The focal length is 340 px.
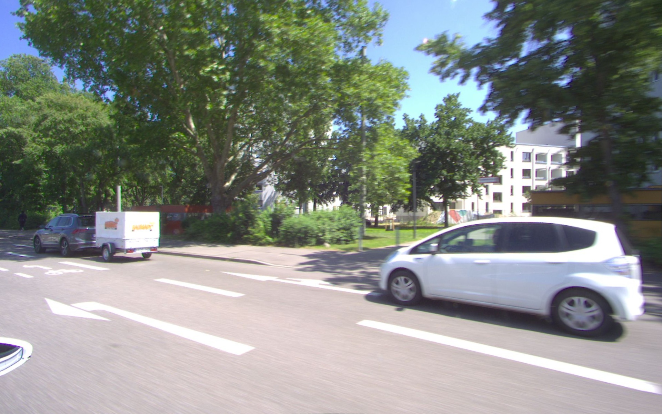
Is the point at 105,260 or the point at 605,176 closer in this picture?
the point at 605,176

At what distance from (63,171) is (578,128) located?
35394mm

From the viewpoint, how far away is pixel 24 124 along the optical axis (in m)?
30.5

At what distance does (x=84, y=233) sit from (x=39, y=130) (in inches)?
791

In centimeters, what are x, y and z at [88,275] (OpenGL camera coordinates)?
(-624, -155, -870)

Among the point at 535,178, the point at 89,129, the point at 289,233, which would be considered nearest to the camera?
the point at 289,233

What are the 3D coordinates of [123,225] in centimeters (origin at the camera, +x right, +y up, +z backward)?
(-701, -38, -1140)

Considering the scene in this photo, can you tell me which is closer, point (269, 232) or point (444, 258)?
point (444, 258)

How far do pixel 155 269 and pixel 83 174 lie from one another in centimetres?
2264

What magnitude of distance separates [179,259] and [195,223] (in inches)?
291

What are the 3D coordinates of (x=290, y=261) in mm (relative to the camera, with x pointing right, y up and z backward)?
(-1366, -1554, -11288)

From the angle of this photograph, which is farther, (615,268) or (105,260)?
(105,260)

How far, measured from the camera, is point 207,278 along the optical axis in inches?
332

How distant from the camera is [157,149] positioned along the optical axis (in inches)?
776

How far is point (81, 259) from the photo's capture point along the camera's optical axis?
12199 millimetres

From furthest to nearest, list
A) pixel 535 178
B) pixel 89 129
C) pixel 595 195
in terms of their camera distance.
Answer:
pixel 535 178, pixel 89 129, pixel 595 195

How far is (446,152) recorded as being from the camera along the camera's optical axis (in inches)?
1273

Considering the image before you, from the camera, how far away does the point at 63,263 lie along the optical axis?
10905 millimetres

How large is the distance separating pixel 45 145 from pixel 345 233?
78.5 ft

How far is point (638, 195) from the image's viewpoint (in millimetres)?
11544

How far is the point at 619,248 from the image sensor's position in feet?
14.0

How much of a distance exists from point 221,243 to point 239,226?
4.88 ft

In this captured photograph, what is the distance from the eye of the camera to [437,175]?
3285 centimetres
